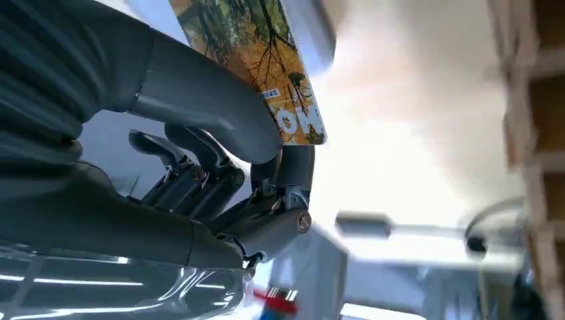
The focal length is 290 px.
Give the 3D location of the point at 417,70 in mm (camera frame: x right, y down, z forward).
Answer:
(88, -60, 188)

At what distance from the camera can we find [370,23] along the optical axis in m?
0.166

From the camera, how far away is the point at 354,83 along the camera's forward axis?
0.209 metres

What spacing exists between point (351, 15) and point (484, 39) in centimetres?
7.5

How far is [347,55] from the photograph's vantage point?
0.620 ft

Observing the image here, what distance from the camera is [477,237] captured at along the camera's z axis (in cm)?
39.4

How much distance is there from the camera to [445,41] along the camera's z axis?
0.166 metres

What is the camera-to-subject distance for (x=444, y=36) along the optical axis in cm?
16.4

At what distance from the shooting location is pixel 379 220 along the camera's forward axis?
43.1 centimetres

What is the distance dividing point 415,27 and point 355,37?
3.4 cm

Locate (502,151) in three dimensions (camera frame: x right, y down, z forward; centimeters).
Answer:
(18.5, -0.9, 24.1)

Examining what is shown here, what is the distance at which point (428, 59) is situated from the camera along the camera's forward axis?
0.178 metres

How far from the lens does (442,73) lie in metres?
0.185

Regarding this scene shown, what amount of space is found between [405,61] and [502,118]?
0.090 metres

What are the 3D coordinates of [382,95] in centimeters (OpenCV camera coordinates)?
(7.4, -5.0, 21.4)

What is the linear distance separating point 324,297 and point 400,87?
1.331 m
